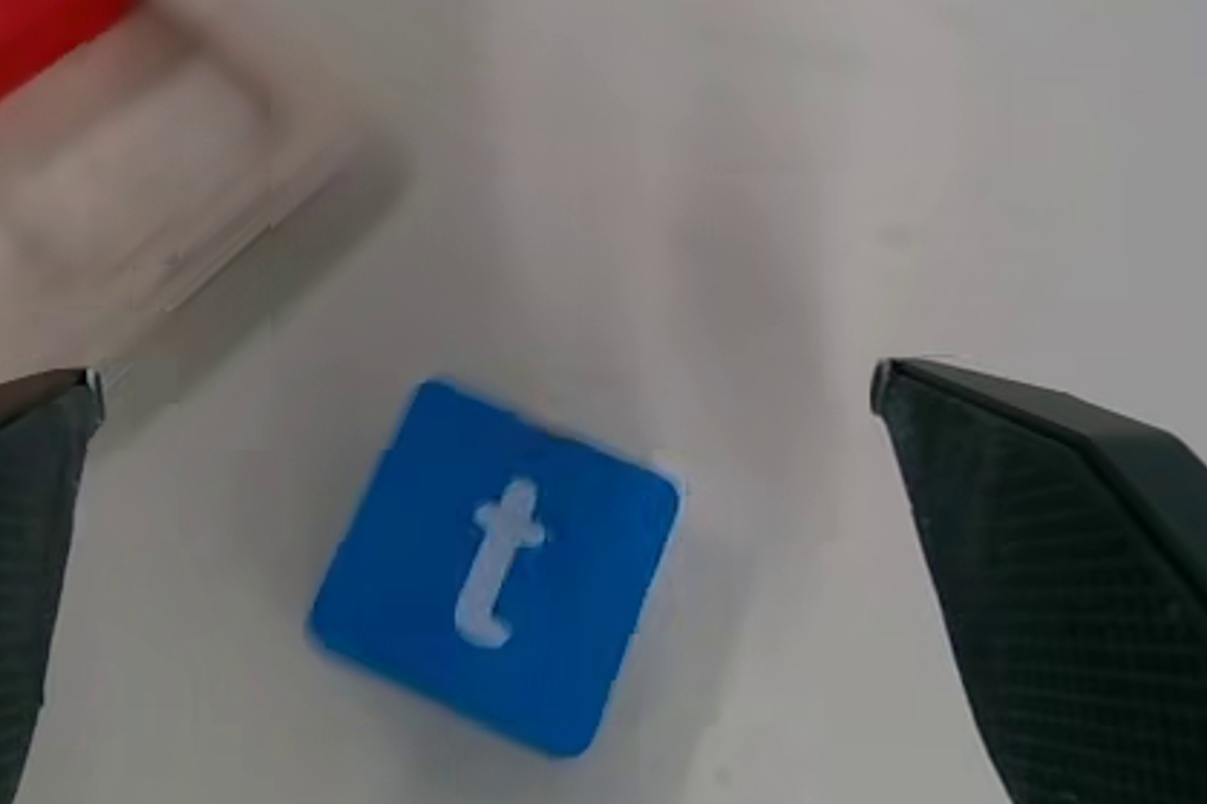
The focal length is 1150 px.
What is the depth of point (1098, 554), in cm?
7.0
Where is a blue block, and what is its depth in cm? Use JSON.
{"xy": [496, 563], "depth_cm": 11.7}
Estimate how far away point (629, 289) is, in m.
0.148
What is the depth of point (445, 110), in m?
0.157
